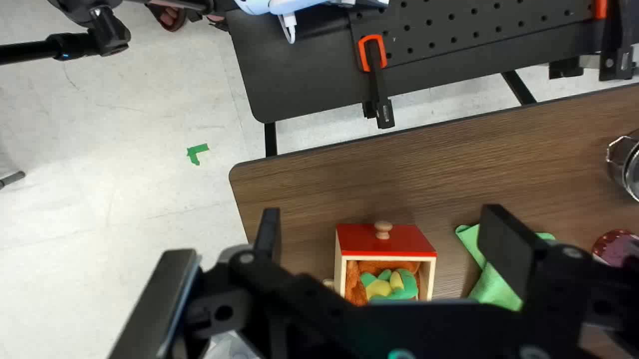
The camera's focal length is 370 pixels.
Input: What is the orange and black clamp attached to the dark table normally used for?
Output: Holding objects firmly in place
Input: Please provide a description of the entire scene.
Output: A wood-grain table stands beside a black table with a perforated panel, both set on a pale floor. On the wood-grain surface are a small red-topped box containing colourful items, a green cloth and a glass container at the right edge. Black gripper parts occupy the lower portion of the view, and a small piece of green tape is visible on the floor.
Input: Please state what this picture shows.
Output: The picture shows a wooden table holding a small box with a red lid, a green cloth and other items, viewed from above past a black gripper.
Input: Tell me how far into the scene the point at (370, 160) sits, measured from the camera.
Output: around 0.505 m
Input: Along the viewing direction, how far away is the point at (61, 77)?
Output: around 1.251 m
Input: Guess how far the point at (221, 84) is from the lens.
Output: around 1.253 m
